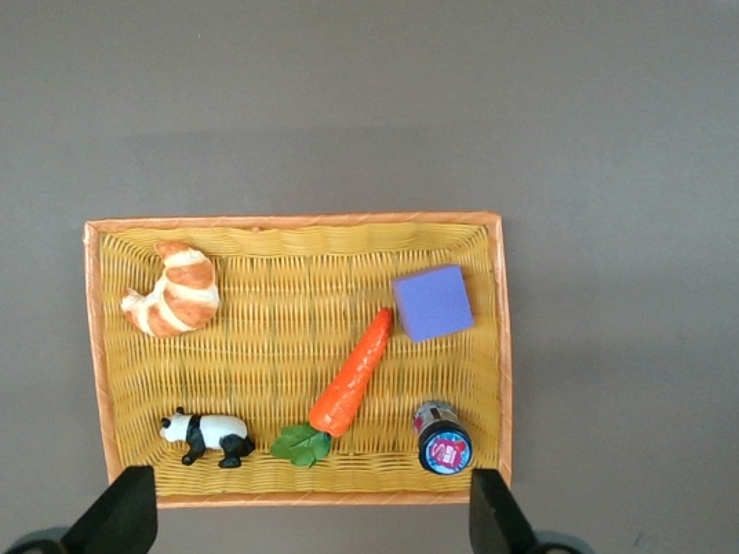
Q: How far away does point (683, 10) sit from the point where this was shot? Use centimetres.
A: The camera is 57.1 cm from point (683, 10).
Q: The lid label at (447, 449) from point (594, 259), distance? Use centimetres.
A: About 26.1 cm.
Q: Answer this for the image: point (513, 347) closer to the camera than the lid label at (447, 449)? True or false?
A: False
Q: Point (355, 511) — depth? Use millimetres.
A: Its depth is about 580 mm.
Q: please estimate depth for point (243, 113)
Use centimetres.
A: It's about 55.3 cm away.
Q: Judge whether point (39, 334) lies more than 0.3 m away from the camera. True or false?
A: True
